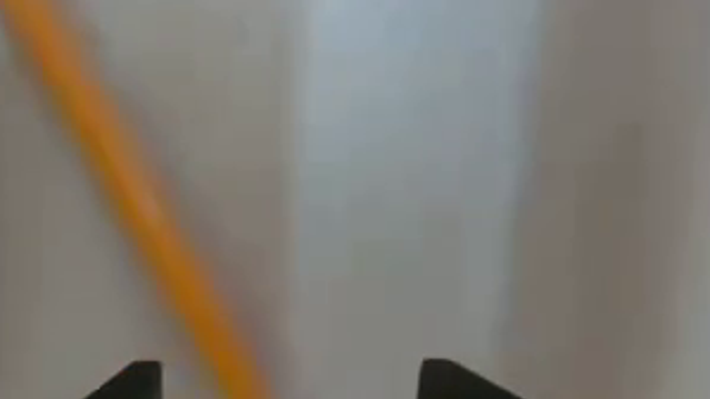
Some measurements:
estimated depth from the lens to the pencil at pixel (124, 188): 0.129 meters
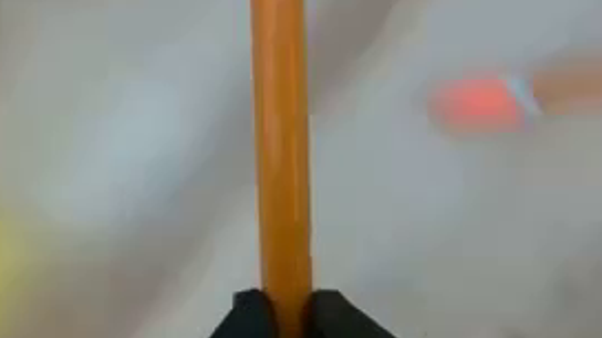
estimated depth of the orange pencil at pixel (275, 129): 0.098 meters
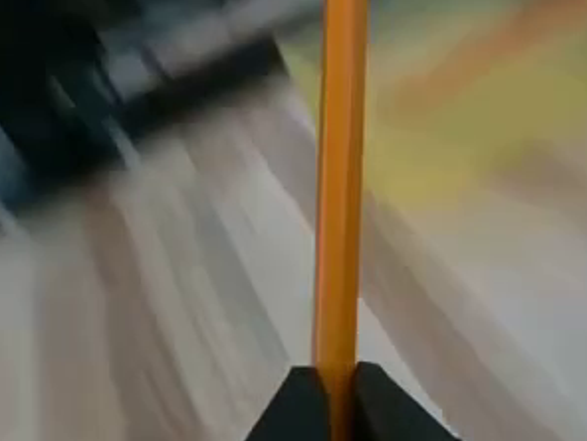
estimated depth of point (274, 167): 0.419 meters
